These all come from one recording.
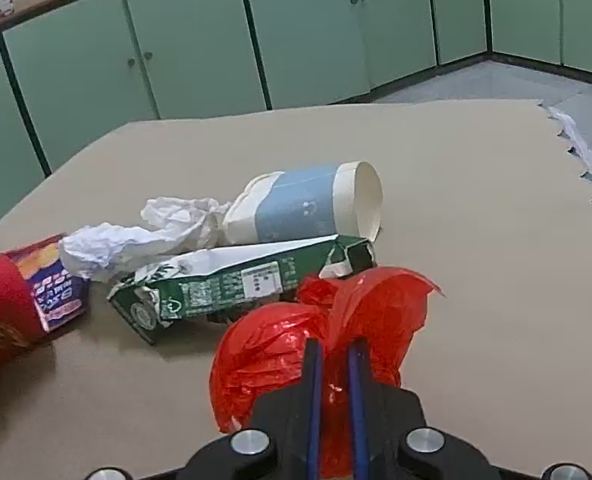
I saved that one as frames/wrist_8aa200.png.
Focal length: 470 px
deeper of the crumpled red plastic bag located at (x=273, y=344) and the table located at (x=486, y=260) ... the table
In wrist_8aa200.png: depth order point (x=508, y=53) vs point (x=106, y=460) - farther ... point (x=508, y=53)
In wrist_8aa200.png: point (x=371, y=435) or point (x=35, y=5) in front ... point (x=371, y=435)
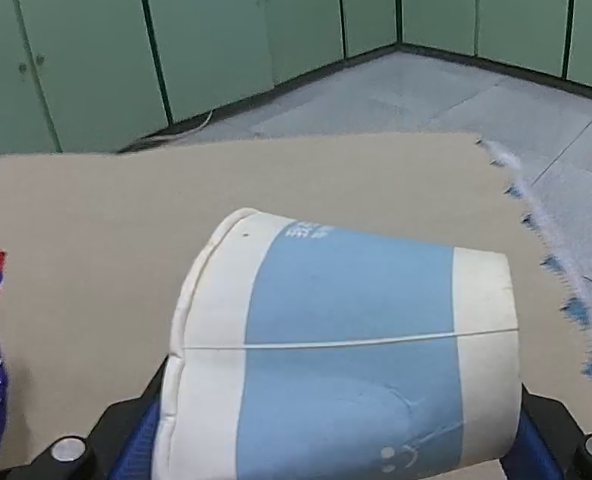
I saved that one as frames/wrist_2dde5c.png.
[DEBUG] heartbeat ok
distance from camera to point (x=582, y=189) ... 1149 millimeters
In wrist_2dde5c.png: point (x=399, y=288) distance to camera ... 93 millimeters
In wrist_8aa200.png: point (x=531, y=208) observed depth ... 269 millimeters
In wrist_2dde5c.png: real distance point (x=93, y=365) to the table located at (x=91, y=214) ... 158 millimeters
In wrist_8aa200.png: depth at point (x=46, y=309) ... 282 millimeters
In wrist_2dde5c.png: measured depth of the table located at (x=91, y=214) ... 346 millimeters
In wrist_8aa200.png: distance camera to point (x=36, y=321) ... 228 millimeters
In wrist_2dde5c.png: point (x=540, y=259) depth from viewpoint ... 233 millimeters
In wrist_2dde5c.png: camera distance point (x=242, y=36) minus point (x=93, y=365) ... 1480 millimeters
